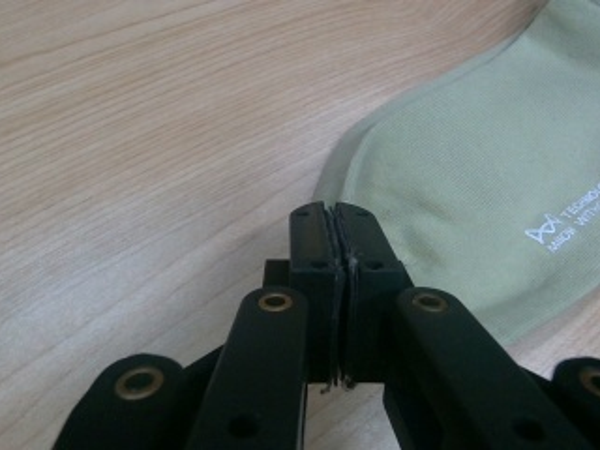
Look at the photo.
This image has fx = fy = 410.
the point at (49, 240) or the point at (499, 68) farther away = the point at (499, 68)
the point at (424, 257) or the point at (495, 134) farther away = the point at (495, 134)
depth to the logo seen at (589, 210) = 121 millimetres
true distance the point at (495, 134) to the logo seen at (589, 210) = 35 millimetres
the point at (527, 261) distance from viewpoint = 110 millimetres
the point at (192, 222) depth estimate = 125 millimetres
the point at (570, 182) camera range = 126 millimetres
